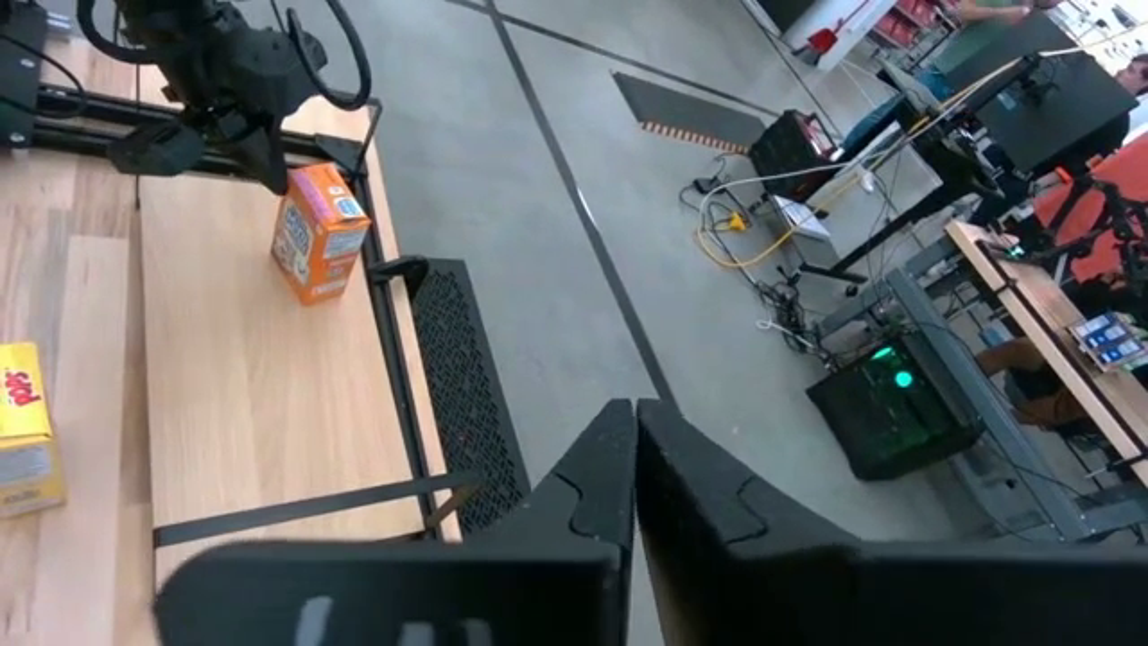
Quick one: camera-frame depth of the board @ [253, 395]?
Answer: About 50.4 centimeters from the camera.
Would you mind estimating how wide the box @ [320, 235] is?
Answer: It measures about 8.4 centimeters.
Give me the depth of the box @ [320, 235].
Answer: Depth: 50.9 centimeters.
